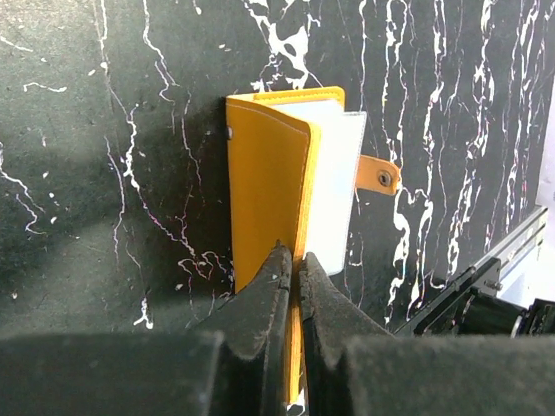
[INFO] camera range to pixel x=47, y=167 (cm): 16
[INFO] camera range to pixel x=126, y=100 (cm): 17
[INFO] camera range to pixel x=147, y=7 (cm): 17
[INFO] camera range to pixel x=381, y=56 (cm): 28
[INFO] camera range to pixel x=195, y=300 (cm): 21
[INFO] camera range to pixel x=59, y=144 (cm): 16
